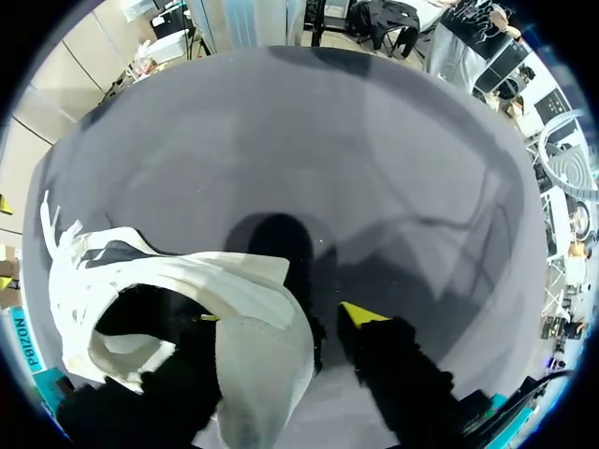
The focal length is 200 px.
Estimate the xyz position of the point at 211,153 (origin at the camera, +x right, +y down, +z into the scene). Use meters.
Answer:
(-0.080, -0.071, 0.164)

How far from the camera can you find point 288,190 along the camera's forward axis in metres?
0.161

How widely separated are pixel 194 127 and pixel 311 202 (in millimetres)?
147

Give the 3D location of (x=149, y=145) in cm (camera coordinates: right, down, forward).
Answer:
(-16.9, -9.6, 16.3)

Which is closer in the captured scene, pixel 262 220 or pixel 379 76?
pixel 262 220

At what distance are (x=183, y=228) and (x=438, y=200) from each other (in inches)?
9.79

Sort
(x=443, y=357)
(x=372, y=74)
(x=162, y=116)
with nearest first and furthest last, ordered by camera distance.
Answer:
(x=443, y=357) < (x=162, y=116) < (x=372, y=74)

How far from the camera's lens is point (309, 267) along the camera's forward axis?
15.3cm

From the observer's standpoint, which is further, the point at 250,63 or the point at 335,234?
the point at 250,63

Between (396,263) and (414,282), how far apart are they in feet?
0.091

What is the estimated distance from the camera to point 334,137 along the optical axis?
171 mm

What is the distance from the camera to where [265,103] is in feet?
0.571

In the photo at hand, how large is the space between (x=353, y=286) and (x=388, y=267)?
0.119 ft

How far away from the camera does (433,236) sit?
0.162 m

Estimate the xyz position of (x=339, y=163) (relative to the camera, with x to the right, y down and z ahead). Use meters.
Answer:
(0.037, -0.059, 0.167)

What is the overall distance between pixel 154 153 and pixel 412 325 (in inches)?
12.42

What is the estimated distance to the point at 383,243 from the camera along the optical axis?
0.158m

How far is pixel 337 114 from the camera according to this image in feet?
0.576

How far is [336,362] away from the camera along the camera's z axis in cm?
14.2

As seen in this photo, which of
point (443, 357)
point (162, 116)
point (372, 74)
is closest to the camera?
point (443, 357)

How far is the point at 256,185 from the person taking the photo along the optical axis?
16.1 cm

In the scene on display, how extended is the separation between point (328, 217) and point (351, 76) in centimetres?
19.0
